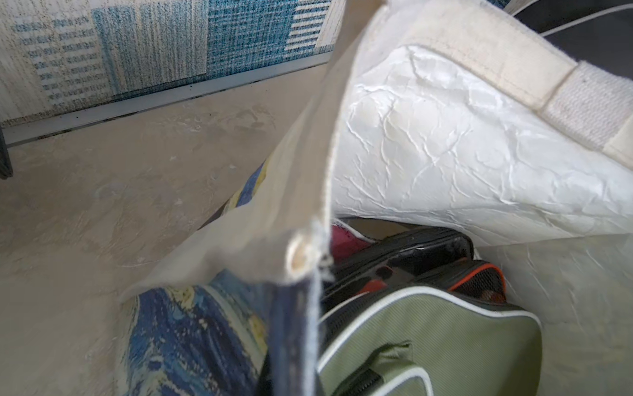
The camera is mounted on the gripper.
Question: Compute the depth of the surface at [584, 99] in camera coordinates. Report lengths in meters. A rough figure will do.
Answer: 0.15 metres

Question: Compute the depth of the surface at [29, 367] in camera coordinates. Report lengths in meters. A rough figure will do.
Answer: 0.24 metres

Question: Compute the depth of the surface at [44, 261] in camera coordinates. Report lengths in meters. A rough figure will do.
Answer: 0.27 metres

